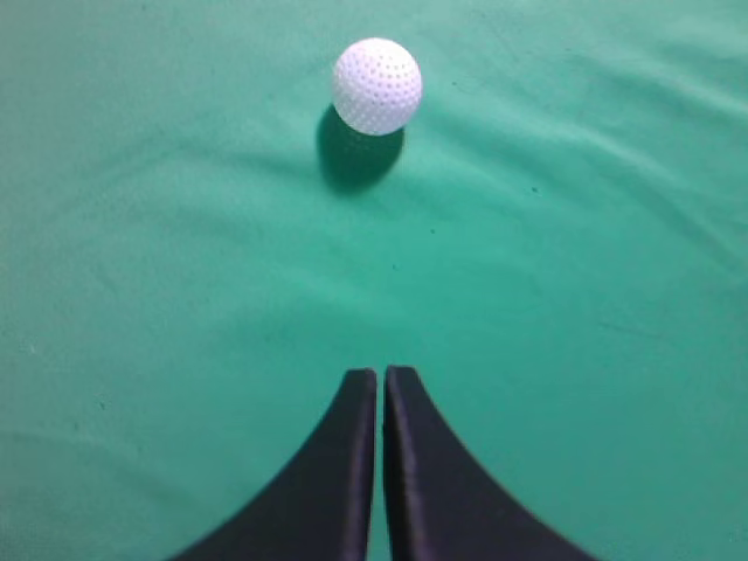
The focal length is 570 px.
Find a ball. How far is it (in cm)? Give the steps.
Pixel: (378, 87)
Edges: (378, 37), (378, 134)
Apparent span = 134 − 37 = 97 px
Real span ≈ 4.0 cm
Depth = focal length × real span / apparent span = 570 × 4.0 / 97 = 23.5 cm
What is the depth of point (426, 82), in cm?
27.8
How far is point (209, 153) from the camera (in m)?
0.265
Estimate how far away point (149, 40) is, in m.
0.272
